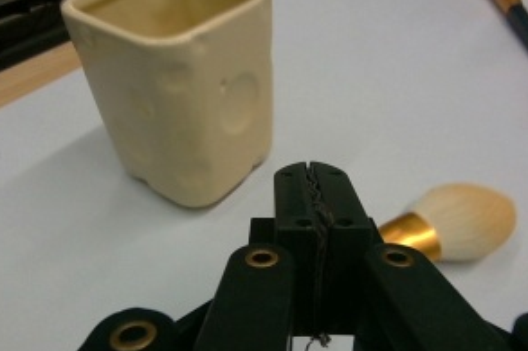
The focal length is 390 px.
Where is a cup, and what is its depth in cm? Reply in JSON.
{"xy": [168, 26], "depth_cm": 23.8}
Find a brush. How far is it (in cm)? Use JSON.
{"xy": [456, 224], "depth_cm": 19.6}
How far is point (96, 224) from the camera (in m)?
0.230
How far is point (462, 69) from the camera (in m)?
0.346
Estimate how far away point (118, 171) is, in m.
0.262
